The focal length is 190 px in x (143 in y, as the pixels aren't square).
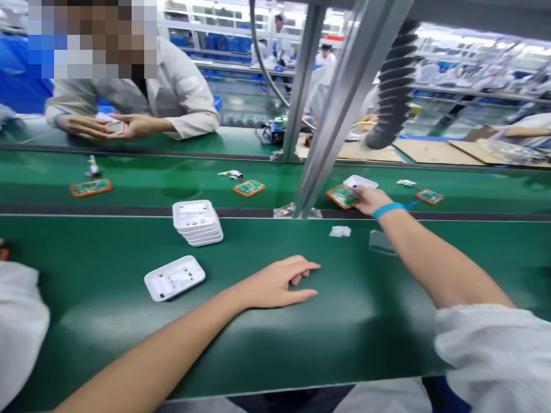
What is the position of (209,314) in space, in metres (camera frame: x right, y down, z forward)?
(-0.091, 0.196, 0.259)

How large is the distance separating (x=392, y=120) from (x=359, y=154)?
0.740 ft

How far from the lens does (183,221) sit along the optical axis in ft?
1.146

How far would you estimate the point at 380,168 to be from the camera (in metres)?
0.812

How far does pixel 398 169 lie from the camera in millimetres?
818

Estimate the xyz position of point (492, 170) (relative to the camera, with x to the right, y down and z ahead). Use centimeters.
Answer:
(103.1, -22.6, 87.1)

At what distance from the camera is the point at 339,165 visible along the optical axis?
82.8 cm

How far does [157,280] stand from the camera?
323 mm

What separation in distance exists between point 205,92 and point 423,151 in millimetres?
1024

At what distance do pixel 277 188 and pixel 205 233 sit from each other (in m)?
0.539

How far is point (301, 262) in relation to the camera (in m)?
0.322

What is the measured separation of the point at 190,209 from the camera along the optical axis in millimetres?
370

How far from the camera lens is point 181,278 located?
1.107 ft

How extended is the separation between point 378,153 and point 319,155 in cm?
59.1

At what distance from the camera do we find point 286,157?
0.672m

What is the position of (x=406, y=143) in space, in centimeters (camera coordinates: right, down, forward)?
(67.1, -42.7, 95.0)
